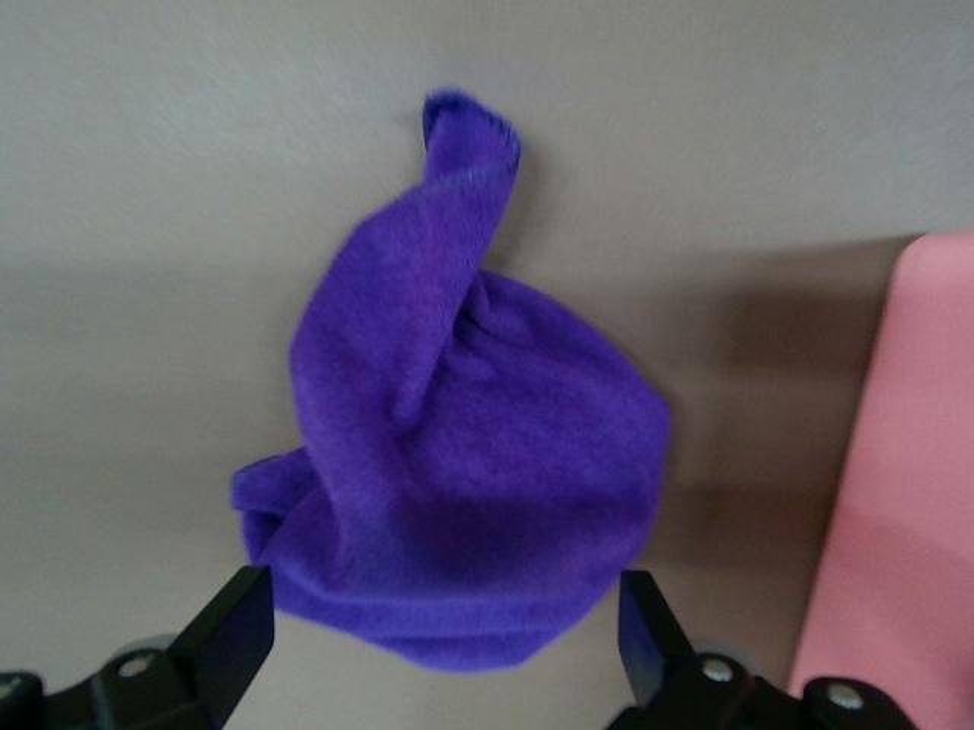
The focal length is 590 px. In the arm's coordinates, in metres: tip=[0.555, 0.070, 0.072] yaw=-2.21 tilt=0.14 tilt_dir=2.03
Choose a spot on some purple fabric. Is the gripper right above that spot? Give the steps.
Purple fabric: pixel (464, 501)
Spot straight below the gripper: (470, 491)
Offset right in the picture ≈ -0.001 m
Offset up in the picture ≈ -0.003 m
Picture right, in the arm's axes = (cos(yaw), sin(yaw)) = (cos(-2.21), sin(-2.21)) = (-0.597, -0.803)
Picture up, in the arm's axes = (-sin(yaw), cos(yaw)) = (0.803, -0.597)
Move = offset right × picture right + offset up × picture up = -0.001 × (-0.597, -0.803) + (-0.003) × (0.803, -0.597) = (-0.002, 0.003) m
Target = tip + move = (0.555, 0.070) + (-0.002, 0.003) = (0.553, 0.073) m
Distance to move = √((-0.002)² + 0.003²) = 0.004 m
Lined up (within 0.02 m)? 0.004 < 0.02, so yes
